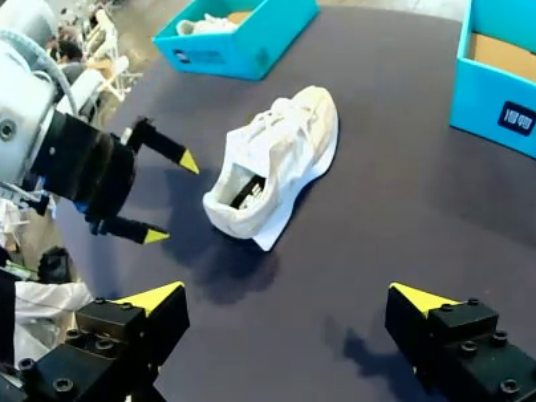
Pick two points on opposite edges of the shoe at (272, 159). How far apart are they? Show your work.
Real size: about 12.9 cm
Edge pixels: (234, 131), (306, 184)
Size in pixels = sqrt((306 - 234)^2 + (184 - 131)^2) = 89 px
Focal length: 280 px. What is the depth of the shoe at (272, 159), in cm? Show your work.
Depth = focal length * real size / size in pixels = 280 * 12.9 / 89 = 40.6 cm
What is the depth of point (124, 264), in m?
0.51
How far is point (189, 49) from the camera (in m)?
0.62
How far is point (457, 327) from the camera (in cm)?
6.2
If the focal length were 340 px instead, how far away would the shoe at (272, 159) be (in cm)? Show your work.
Depth = focal length * real size / size in pixels = 340 * 12.9 / 89 = 49.3 cm
